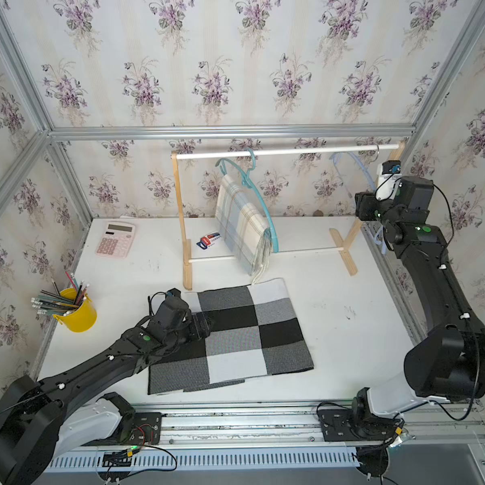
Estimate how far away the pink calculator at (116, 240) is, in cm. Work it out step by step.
Edge pixels: (111, 257), (120, 222)
True size ~ 14.0 cm
Size in pixels = sqrt((120 - 111)**2 + (257 - 222)**2) = 36 px
Focal length ~ 300 px
Depth = focal length * true size / size in pixels = 300 * 14.0 / 36 = 116.7 cm
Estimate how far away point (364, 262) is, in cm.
108.6
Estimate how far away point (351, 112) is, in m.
0.95
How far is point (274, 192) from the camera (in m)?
1.19
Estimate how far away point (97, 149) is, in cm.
104.1
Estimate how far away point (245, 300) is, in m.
0.98
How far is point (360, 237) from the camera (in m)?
1.00
